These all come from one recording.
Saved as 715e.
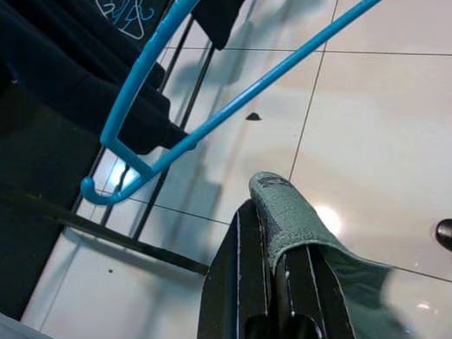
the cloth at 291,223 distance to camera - 8.3 centimetres.
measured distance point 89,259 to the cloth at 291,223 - 105.4 centimetres.
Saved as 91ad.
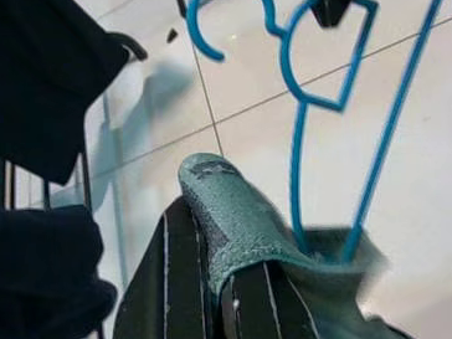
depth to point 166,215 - 9.3 centimetres.
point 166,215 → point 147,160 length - 117.8 centimetres.
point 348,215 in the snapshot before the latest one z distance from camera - 79.4 centimetres.
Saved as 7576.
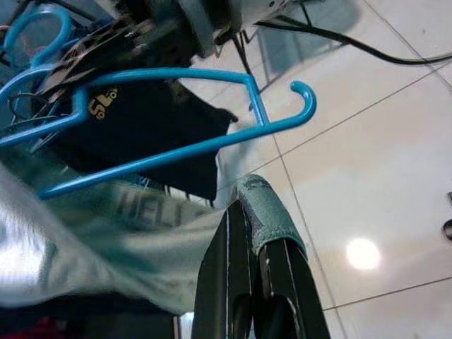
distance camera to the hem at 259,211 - 8.5 centimetres.
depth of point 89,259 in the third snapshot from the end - 102.1 centimetres.
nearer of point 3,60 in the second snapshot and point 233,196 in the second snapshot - Point 233,196 in the second snapshot.
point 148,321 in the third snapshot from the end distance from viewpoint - 86.3 centimetres.
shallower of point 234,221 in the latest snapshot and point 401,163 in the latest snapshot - Point 234,221 in the latest snapshot.
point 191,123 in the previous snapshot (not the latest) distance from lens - 124.0 centimetres.
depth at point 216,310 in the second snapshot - 7.7 centimetres.
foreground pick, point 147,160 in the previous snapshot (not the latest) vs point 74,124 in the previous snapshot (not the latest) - Point 74,124 in the previous snapshot (not the latest).
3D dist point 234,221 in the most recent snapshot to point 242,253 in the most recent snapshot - 1.2 centimetres.
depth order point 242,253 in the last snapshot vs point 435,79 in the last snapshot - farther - Point 435,79 in the last snapshot.
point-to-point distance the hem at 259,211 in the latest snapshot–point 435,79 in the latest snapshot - 107.0 centimetres.
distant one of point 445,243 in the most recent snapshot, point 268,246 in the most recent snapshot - Point 445,243 in the most recent snapshot.
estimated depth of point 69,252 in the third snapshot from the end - 106.1 centimetres.
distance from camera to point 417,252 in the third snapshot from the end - 71.0 centimetres.
